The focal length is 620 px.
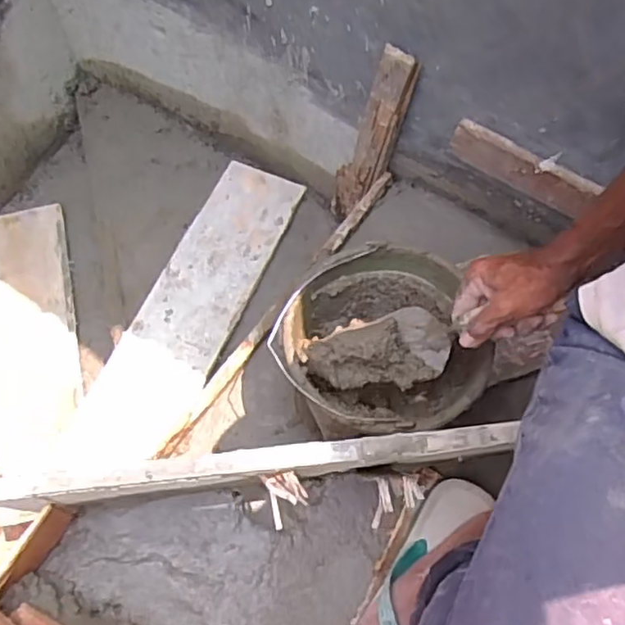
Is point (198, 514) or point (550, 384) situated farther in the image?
point (198, 514)

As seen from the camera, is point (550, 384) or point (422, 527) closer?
point (550, 384)

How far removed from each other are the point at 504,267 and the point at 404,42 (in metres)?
0.350

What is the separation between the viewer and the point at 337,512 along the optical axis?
65.7 centimetres

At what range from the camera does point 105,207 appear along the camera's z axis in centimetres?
125.2

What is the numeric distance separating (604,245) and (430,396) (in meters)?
0.278

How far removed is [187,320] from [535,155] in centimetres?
62.6

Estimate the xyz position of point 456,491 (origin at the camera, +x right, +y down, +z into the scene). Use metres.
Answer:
(0.149, 0.185, 0.649)

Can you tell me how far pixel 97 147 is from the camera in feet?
4.362

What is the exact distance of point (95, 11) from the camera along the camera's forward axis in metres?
1.186

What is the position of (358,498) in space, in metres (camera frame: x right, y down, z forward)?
(0.048, 0.197, 0.662)

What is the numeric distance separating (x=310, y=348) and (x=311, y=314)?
129 millimetres

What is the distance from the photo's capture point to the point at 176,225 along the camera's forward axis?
1227 mm

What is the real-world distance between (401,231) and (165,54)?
1.901 feet

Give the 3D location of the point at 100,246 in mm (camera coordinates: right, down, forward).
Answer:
(-424, -133, 1225)

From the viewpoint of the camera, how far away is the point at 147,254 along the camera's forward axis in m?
1.210

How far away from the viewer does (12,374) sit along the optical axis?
3.940 ft

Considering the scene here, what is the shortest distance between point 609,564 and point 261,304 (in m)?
0.933

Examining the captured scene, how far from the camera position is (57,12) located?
4.079 ft

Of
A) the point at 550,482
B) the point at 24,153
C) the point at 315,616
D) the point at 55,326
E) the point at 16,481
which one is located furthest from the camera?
the point at 24,153

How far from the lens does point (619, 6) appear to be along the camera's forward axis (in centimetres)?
62.7

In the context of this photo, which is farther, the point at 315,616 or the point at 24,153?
the point at 24,153

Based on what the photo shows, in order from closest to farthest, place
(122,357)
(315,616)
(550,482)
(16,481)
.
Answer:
(550,482), (16,481), (315,616), (122,357)
